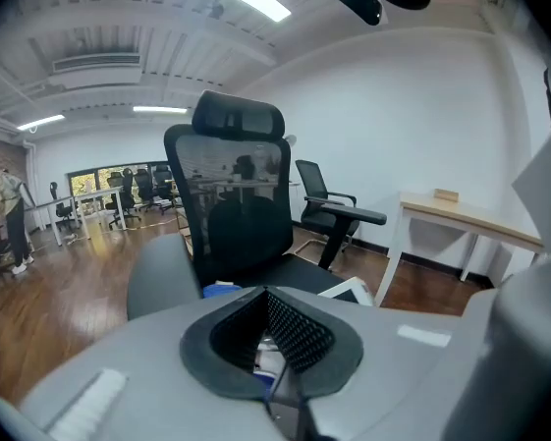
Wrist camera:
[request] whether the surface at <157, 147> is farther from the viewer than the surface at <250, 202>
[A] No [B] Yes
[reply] B
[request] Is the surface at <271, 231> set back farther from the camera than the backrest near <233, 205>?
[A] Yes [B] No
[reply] A
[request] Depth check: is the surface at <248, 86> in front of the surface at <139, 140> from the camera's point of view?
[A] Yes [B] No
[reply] A
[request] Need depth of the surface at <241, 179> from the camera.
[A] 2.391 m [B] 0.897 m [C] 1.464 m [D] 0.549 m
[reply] D
